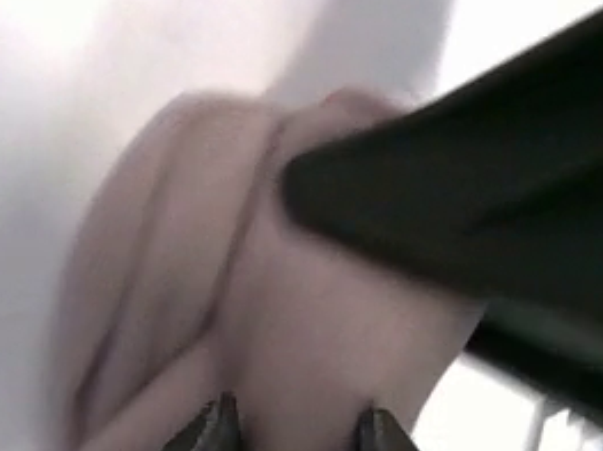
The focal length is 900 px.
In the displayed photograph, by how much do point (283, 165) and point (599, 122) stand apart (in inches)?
2.16

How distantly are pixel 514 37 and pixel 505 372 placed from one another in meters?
0.12

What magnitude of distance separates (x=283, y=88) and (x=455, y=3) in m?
0.06

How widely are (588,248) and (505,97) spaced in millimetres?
32

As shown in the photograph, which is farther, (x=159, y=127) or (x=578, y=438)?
(x=578, y=438)

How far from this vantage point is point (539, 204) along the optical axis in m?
0.14

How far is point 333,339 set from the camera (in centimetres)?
14.9

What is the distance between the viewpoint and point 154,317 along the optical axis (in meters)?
0.16

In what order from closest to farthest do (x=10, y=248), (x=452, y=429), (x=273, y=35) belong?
(x=10, y=248), (x=273, y=35), (x=452, y=429)

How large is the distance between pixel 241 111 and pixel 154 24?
0.93 inches

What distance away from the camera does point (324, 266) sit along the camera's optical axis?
15.4cm

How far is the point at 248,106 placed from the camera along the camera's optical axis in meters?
0.17

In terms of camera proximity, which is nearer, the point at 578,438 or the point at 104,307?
the point at 104,307

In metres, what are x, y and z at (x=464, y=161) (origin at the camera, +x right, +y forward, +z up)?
(0.027, 0.152, 0.011)

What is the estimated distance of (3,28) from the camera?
135 mm

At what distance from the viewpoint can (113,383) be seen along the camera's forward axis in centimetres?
15.4

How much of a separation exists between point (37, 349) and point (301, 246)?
4.8 cm

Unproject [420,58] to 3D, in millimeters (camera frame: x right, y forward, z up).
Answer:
(28, 217, 39)

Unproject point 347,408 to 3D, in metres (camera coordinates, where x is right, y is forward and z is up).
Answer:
(0.008, 0.147, -0.031)

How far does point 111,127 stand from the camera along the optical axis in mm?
153

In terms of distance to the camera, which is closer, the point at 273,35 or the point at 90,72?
the point at 90,72

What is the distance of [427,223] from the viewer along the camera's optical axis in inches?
5.83

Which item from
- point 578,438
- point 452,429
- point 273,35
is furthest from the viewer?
point 578,438
